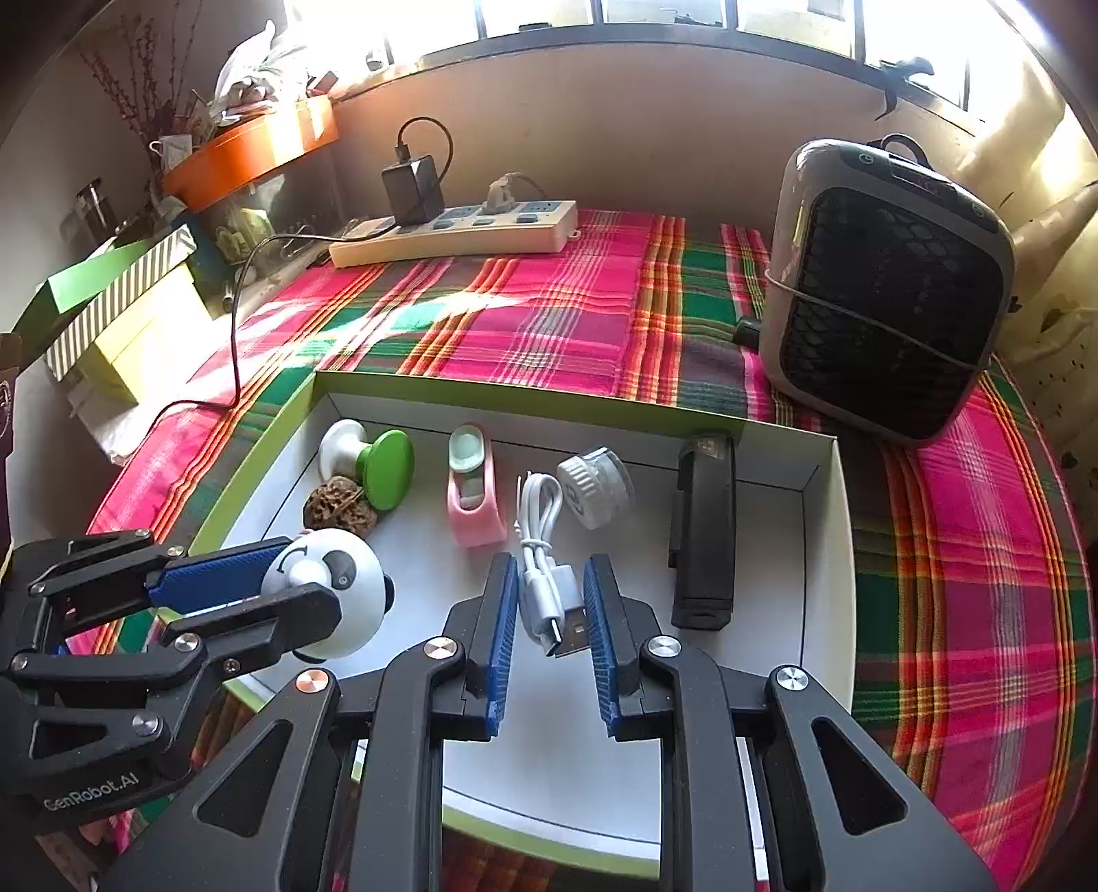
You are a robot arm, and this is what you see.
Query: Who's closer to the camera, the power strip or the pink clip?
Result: pink clip
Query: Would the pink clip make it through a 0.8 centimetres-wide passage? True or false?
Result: False
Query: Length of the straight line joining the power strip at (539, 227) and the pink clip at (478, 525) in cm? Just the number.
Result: 26.1
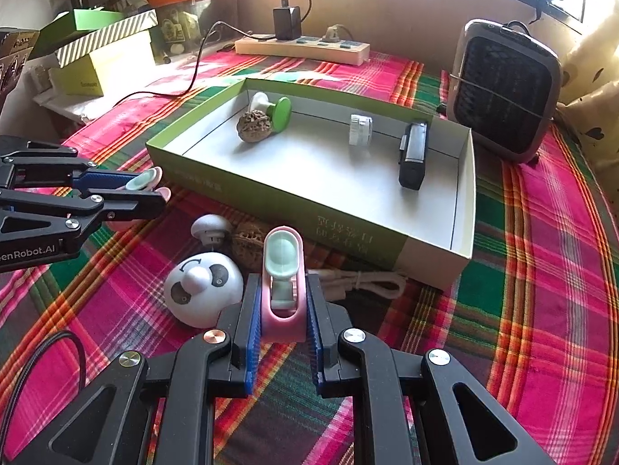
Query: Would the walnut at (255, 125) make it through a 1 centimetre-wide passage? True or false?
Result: False
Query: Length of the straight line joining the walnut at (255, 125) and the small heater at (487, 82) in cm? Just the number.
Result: 22.9
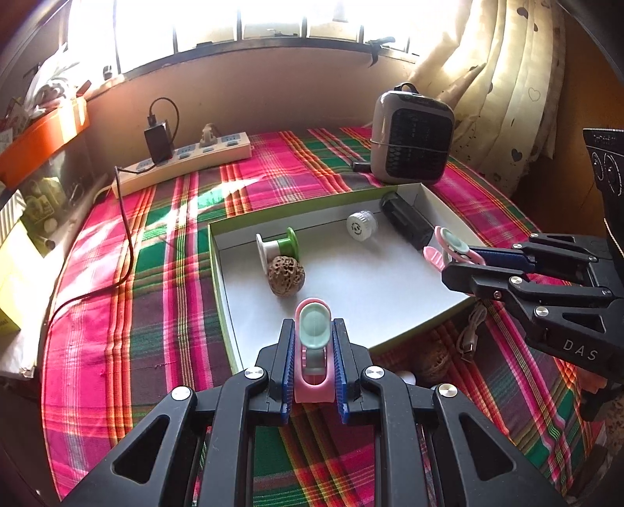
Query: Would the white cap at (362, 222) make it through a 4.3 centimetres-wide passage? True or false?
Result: True
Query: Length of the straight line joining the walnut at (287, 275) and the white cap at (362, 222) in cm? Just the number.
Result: 8.9
